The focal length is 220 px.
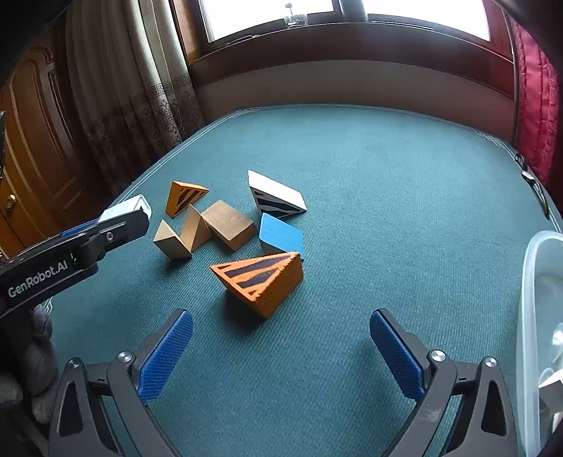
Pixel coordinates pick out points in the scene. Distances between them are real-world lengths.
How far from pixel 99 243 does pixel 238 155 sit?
27.0 centimetres

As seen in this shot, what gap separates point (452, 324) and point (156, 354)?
168 millimetres

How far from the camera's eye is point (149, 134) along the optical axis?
2.254 feet

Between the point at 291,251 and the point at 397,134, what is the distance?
0.29 m

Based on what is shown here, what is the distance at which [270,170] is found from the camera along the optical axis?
0.26 m

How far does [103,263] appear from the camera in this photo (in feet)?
0.69

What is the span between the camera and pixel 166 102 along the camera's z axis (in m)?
0.58

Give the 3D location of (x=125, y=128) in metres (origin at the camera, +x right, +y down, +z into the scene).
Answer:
(-0.712, -0.534, 0.673)

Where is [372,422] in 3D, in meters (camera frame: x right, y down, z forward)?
(0.049, 0.096, 0.082)

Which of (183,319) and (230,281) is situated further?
(230,281)

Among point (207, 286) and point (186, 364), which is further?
point (207, 286)

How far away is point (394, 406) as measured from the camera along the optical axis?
3.33 inches

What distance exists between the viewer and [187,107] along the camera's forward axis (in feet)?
2.09

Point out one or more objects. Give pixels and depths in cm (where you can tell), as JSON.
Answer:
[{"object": "orange striped wedge", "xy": [262, 280], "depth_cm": 12.3}, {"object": "white striped wedge", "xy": [276, 195], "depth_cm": 18.3}, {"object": "clear plastic container", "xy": [538, 316]}, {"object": "blue block", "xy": [282, 234], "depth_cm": 16.4}]

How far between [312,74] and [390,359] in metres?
0.64

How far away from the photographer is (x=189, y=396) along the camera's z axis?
108 mm

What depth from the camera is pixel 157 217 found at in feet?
0.81

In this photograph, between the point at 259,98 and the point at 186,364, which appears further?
the point at 259,98
